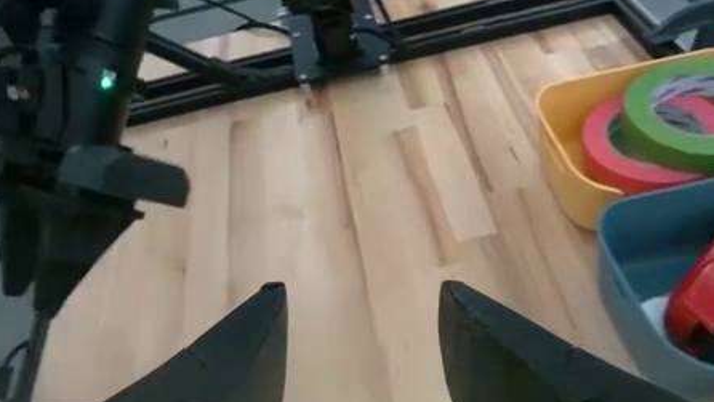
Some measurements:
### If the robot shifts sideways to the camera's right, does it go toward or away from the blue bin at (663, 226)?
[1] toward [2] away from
[1] toward

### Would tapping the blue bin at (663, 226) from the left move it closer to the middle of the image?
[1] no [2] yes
[1] no

